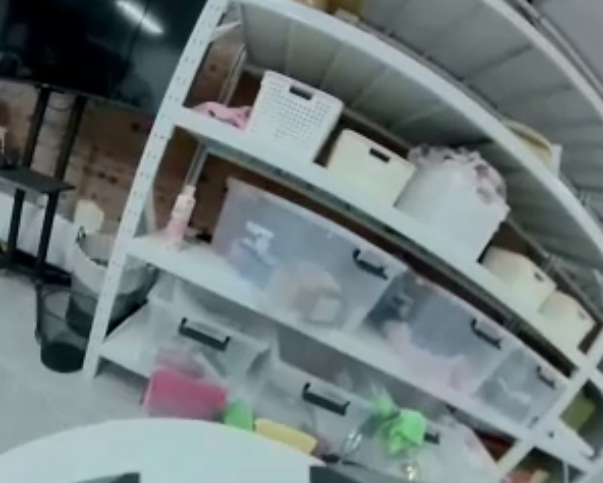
In this image, the depth of pixel <27, 373> is roughly 71.8 centimetres.
Of pixel <147, 131> and pixel <467, 351>, the one with the larger depth is pixel <147, 131>.
The distance from the camera to pixel <241, 359> is 93.4 centimetres.
Of the two, pixel <188, 62> and pixel <78, 159>, the one nearest the camera is pixel <188, 62>.
The z-distance from the camera to pixel <449, 435> is 108.5 centimetres.
From pixel <27, 373> to pixel <188, 62> it is 115.1 centimetres.
Pixel <449, 435> and pixel <78, 159> sit about 216.4 centimetres from each other.
Pixel <147, 131> lies at a distance from pixel <241, 359> of about 120.3 centimetres.
